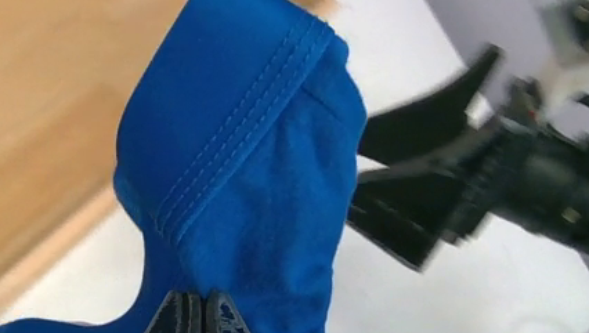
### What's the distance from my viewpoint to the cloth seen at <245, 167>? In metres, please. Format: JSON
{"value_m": 0.140}

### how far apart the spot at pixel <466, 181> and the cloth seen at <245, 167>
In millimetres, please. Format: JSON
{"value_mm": 225}

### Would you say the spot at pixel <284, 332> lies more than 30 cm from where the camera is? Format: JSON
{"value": false}

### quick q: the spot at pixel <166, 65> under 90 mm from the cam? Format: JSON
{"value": false}

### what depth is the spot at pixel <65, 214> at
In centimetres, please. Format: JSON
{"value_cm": 45.8}

